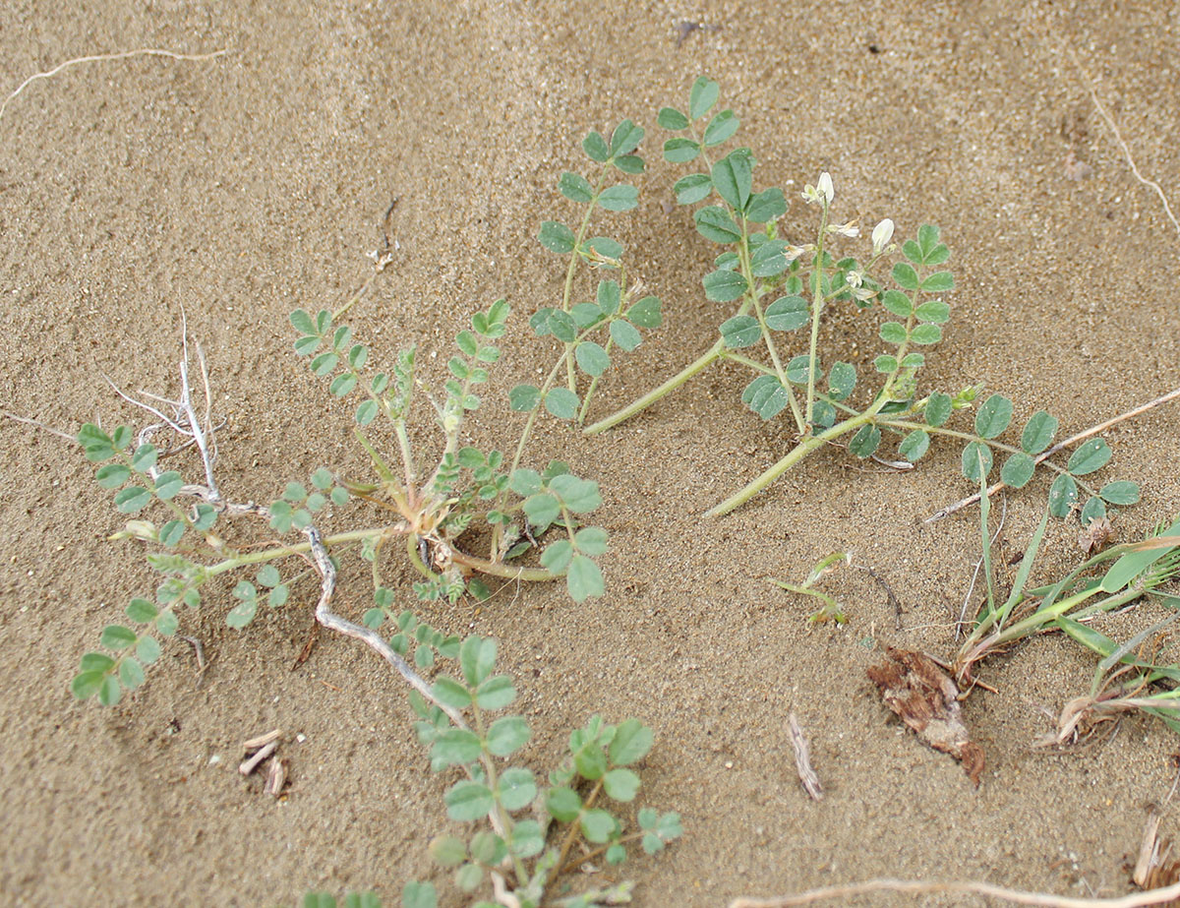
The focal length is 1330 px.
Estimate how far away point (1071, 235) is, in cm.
35.3
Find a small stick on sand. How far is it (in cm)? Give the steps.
Pixel: (803, 759)
Edges: (790, 714), (816, 800)
Size in the image = sqrt((816 - 790)^2 + (800 - 714)^2) = 90 px
Real size: about 1.8 cm
Distance = focal length * real size / size in the image = 1330 * 1.8 / 90 = 26.6 cm
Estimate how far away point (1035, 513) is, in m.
0.309
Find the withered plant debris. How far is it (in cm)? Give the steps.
Pixel: (927, 705)
Edges: (885, 650), (981, 772)
Size in the image = sqrt((981 - 885)^2 + (772 - 650)^2) = 155 px
Real size: about 3.3 cm
Distance = focal length * real size / size in the image = 1330 * 3.3 / 155 = 28.3 cm
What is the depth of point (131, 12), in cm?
34.7
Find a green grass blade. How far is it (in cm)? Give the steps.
Pixel: (1025, 571)
Edges: (1001, 626), (1048, 509)
Size in the image = sqrt((1048 - 1001)^2 + (626 - 509)^2) = 126 px
Real size: about 2.7 cm
Distance = focal length * real size / size in the image = 1330 * 2.7 / 126 = 28.5 cm
